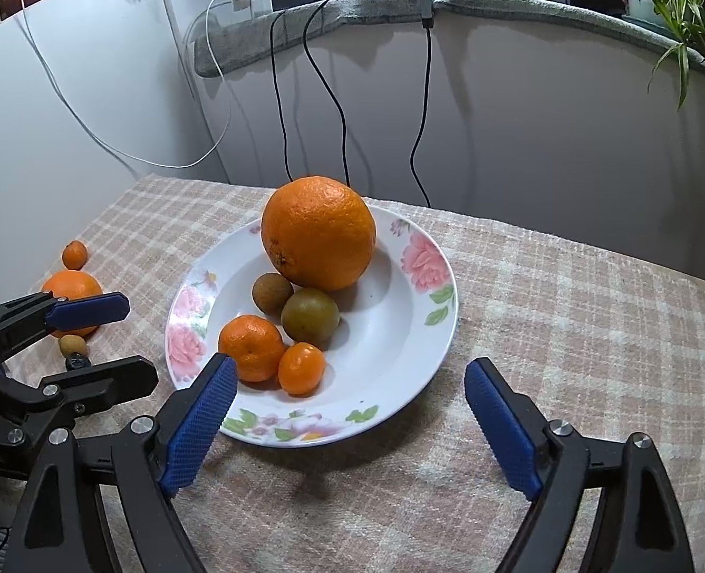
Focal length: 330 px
Checking point x=444, y=95 against point x=314, y=370, the one with less depth is point x=314, y=370.
In the depth comparison of point x=381, y=149 and point x=397, y=417, the closer one is point x=397, y=417.
When point x=208, y=460 and point x=164, y=56 are compared by distance to the camera, the closer is point x=208, y=460.
Along the camera's viewing axis, point x=561, y=376 is 15.8 centimetres out.
Taking depth into account, point x=314, y=370 and point x=444, y=95 are 35.7 centimetres apart.
The direct distance between point x=381, y=149 and point x=164, y=56 works out to 43.7 centimetres.
